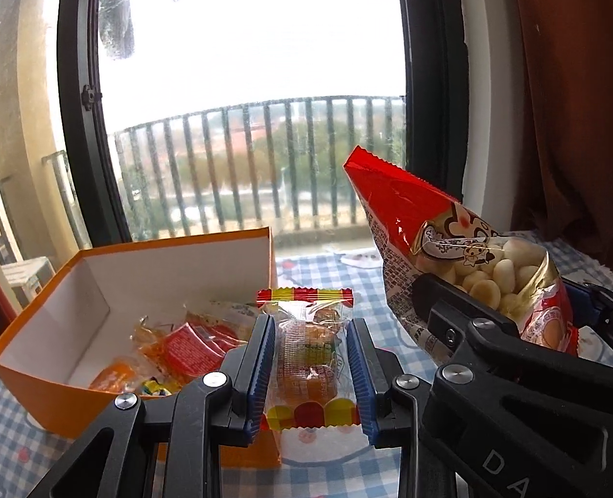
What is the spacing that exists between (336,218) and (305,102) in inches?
11.19

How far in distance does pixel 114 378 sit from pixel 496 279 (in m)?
0.319

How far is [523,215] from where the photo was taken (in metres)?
0.535

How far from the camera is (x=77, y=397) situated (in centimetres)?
14.2

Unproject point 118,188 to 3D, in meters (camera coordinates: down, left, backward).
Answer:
(-0.143, 0.451, -0.603)

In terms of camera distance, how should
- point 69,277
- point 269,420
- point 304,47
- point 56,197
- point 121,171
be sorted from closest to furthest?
point 269,420 → point 69,277 → point 304,47 → point 121,171 → point 56,197

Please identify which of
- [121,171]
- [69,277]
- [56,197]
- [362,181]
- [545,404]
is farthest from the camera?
[56,197]

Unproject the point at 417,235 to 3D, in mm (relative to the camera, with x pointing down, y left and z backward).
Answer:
(-5, -46, -117)

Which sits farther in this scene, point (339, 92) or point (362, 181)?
point (339, 92)

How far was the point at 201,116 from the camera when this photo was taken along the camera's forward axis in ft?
1.857

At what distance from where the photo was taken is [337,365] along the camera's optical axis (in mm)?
101

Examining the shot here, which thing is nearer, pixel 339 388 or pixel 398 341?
pixel 339 388

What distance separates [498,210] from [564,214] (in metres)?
0.160

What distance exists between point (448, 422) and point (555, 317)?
0.209ft

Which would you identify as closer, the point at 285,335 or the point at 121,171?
the point at 285,335

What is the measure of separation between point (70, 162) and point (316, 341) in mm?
685

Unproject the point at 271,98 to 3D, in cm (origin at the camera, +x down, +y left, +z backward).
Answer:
(-31.5, 7.3, -56.8)

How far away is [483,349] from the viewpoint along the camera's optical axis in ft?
0.220

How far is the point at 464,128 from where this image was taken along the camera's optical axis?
20.98 inches

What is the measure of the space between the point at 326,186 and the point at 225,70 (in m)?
0.347

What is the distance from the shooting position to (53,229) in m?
1.744

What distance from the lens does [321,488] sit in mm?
179

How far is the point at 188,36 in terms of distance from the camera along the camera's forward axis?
474mm
